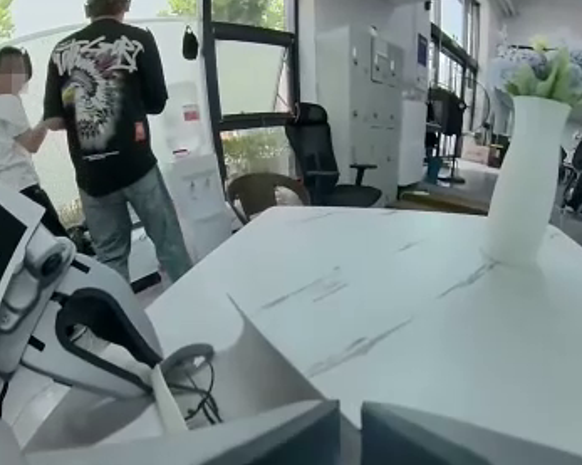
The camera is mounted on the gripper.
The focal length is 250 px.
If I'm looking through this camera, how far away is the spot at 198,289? 33.8 centimetres
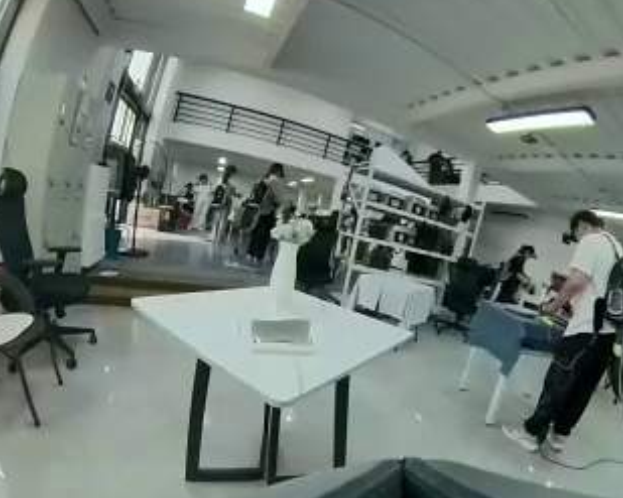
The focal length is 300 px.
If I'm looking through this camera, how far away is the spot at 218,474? 107.5 centimetres
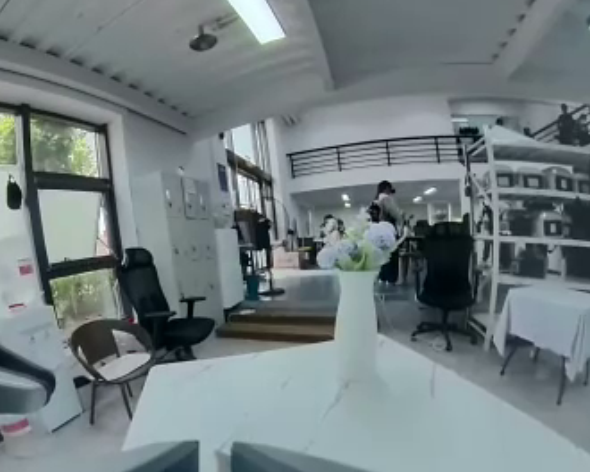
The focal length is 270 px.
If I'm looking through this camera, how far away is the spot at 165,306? 205.0 centimetres
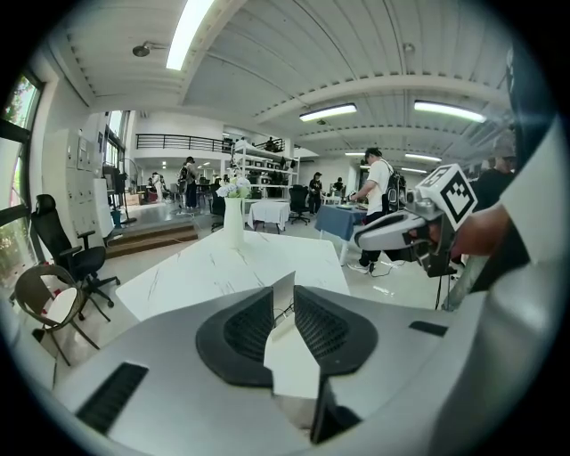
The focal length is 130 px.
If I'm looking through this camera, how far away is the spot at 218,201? 285.2 centimetres
